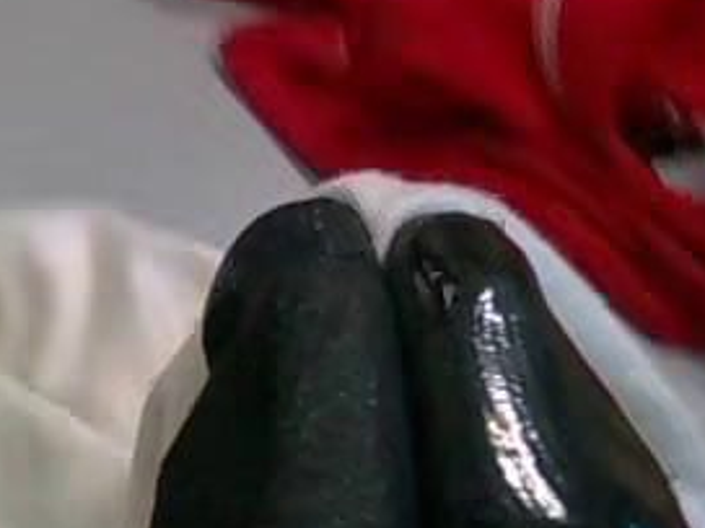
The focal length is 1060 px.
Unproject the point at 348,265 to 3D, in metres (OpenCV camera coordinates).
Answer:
(0.000, 0.000, 0.079)

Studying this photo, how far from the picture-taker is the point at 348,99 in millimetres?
504

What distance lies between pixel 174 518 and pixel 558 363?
2.7 cm

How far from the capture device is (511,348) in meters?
0.070

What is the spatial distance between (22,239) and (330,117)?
0.795ft

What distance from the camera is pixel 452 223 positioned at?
3.32 inches

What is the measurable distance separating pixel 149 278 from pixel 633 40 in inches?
10.61

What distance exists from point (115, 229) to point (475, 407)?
241mm

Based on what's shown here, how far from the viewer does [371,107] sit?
1.629 feet

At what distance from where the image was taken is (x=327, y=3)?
1.984 ft

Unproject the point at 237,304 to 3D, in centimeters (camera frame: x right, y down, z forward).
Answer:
(-0.9, 0.3, 7.7)

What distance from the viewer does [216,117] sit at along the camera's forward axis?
517 mm

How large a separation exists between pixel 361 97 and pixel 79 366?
264 mm

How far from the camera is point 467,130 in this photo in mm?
472

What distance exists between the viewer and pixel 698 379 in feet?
1.324

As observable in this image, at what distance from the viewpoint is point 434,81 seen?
46.1cm

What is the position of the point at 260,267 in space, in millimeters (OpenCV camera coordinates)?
(-7, 0, 80)

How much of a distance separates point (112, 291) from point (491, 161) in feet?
0.744
